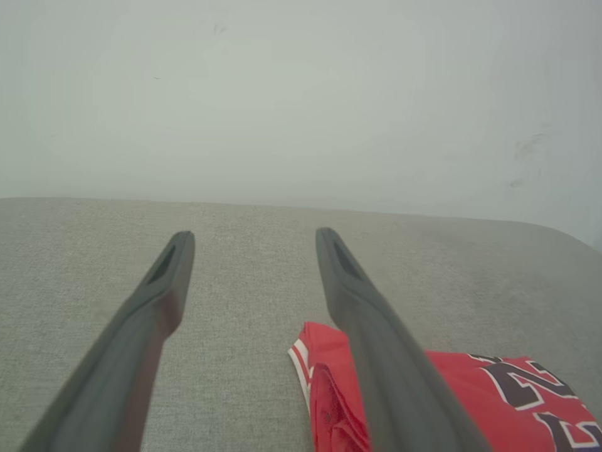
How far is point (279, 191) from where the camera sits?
70.5 centimetres

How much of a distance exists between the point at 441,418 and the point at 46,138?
0.750 metres

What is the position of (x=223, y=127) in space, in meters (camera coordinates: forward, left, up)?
(0.605, 0.157, 0.200)

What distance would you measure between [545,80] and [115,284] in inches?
35.42

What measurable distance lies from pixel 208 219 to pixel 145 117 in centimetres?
29.4

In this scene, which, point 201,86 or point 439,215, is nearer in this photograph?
point 201,86

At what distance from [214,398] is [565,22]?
35.59 inches

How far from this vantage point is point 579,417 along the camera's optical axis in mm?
233

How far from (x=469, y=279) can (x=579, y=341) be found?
118mm

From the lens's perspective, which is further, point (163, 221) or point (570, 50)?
point (570, 50)

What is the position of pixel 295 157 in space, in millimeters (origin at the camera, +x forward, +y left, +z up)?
(669, 13, 149)

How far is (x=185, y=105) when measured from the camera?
1.868 ft

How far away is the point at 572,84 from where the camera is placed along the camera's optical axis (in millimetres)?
706

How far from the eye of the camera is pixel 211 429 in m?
0.204

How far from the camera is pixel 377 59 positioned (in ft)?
1.960

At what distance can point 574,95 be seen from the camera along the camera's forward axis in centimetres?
72.1

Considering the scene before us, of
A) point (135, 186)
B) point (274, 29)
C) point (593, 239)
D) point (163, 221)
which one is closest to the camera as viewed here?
point (163, 221)

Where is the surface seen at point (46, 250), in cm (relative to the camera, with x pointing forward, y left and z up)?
(31.8, 28.7, -2.8)

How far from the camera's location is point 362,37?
57.1 cm

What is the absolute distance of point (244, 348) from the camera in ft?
0.857

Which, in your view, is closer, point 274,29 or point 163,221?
point 163,221

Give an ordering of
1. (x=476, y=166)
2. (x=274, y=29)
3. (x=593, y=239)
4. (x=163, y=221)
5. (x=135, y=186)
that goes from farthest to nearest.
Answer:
(x=593, y=239) → (x=476, y=166) → (x=135, y=186) → (x=274, y=29) → (x=163, y=221)

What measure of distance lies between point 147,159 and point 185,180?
8.7 centimetres
